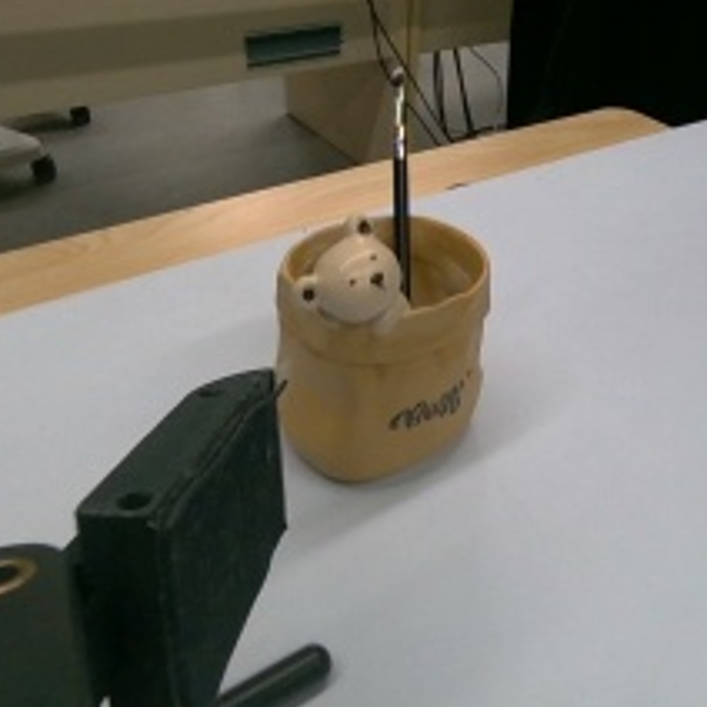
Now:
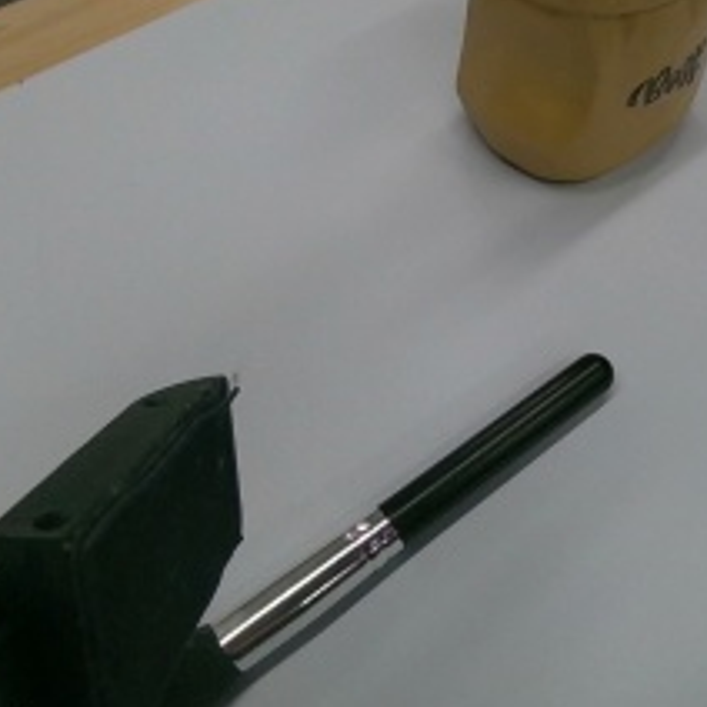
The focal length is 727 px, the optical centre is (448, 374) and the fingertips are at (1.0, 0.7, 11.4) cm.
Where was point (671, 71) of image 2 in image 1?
[427, 405]
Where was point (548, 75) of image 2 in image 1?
[323, 400]
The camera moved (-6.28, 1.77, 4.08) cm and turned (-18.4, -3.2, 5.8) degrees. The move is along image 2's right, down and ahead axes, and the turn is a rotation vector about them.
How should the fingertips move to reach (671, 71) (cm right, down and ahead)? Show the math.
In image 1: (427, 405)
Lens distortion: small
Corrected for the turn = (427, 405) rotated by (18.4, 3.2, -5.8) degrees = (459, 166)
Parallax in x = 459 - 671 = -212 px
Pixels from centre = 459 - 448 = 11 px
Depth = (focal length × move right - pixels from centre × move ahead) / parallax = (727 × (-6.28) - 11 × 4.08) / (-212) = (-4565.56 - 44.88) / (-212) = -4610.44 / (-212) = 21.7 cm
Right of the camera = (x - centre x) × depth / focal length = (671 - 448) × 21.7 / 727 = 6.7 cm
Down from the camera = (y - centre y) × depth / focal length = (71 - 374) × 21.7 / 727 = -9.0 cm
From the fingertips = (right, down, depth) - fingertips = (6.7, -9.0, 21.7) - (1.0, 0.7, 11.4) = (5.7, -9.7, 10.3) cm
Between the fingers? no
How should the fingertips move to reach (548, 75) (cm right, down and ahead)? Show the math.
In image 1: (323, 400)
Lens distortion: small
Corrected for the turn = (323, 400) rotated by (18.4, 3.2, -5.8) degrees = (352, 173)
Parallax in x = 352 - 548 = -196 px
Pixels from centre = 352 - 448 = -96 px
Depth = (focal length × move right - pixels from centre × move ahead) / parallax = (727 × (-6.28) - (-96) × 4.08) / (-196) = (-4565.56 - (-391.68)) / (-196) = -4173.88 / (-196) = 21.3 cm
Right of the camera = (x - centre x) × depth / focal length = (548 - 448) × 21.3 / 727 = 2.9 cm
Down from the camera = (y - centre y) × depth / focal length = (75 - 374) × 21.3 / 727 = -8.8 cm
From the fingertips = (right, down, depth) - fingertips = (2.9, -8.8, 21.3) - (1.0, 0.7, 11.4) = (1.9, -9.5, 9.9) cm
Between the fingers? no
